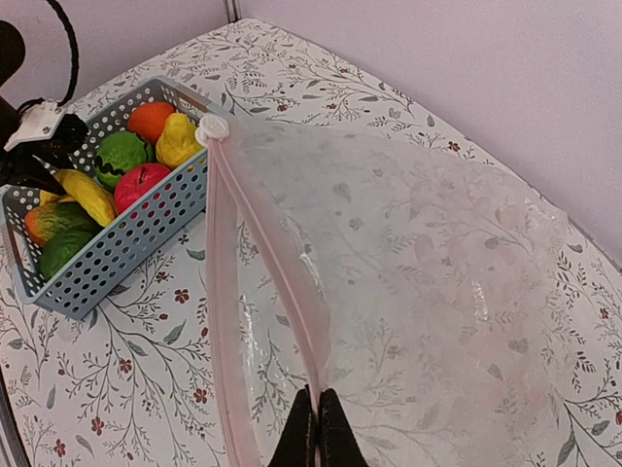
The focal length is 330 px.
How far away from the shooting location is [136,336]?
29.6cm

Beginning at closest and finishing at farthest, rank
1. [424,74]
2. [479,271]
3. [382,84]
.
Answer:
[479,271]
[424,74]
[382,84]

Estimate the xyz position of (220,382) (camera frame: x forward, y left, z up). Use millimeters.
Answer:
(265, 82, -134)

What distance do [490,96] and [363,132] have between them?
185 millimetres

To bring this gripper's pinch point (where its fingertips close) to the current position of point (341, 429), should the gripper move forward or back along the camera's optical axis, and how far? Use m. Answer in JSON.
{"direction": "back", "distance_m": 0.024}

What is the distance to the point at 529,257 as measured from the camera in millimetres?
327

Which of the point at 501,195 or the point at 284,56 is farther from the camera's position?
the point at 284,56

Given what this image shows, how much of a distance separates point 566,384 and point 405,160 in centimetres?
32.9

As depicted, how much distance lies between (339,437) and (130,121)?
17.80 inches

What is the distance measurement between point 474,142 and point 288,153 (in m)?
0.277

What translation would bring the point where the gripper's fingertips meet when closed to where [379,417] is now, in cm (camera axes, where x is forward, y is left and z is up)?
(15.8, -5.7, -10.9)

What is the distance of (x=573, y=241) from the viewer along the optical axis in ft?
1.092

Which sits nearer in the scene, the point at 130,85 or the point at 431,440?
the point at 431,440

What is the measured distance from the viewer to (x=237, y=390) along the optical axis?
0.867 feet

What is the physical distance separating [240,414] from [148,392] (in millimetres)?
96

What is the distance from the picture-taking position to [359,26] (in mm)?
479

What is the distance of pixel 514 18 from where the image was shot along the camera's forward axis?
0.918 ft

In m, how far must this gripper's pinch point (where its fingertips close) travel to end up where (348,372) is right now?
0.197

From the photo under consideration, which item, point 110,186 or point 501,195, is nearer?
point 110,186

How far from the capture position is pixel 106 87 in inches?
22.28

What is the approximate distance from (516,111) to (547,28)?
123 millimetres

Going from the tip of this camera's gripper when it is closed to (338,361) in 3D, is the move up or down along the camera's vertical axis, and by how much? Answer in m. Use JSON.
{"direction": "down", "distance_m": 0.063}

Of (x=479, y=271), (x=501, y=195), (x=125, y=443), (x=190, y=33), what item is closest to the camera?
(x=125, y=443)

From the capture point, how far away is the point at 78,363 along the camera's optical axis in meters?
0.276

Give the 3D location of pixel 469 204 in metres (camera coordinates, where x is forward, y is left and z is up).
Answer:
(0.369, -0.190, 0.032)

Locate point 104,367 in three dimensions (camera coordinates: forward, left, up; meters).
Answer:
(0.276, 0.215, -0.140)

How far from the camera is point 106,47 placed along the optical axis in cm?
56.4
